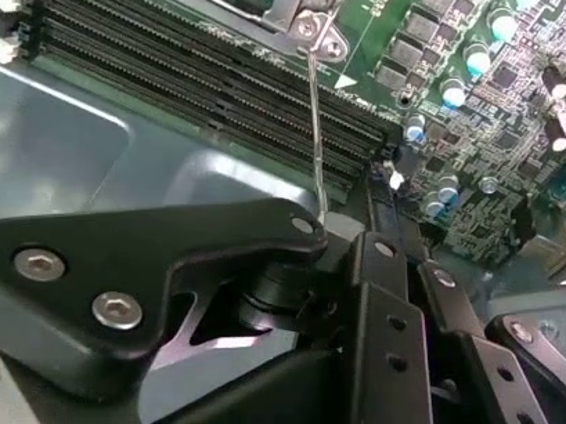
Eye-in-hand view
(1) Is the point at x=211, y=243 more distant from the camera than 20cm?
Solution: No.
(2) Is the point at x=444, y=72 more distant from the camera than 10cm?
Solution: Yes.
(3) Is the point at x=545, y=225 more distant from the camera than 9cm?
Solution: Yes.
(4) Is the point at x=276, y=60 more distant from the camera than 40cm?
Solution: No.
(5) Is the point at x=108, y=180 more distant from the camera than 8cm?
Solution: Yes.
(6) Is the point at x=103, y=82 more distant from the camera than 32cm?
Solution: No.
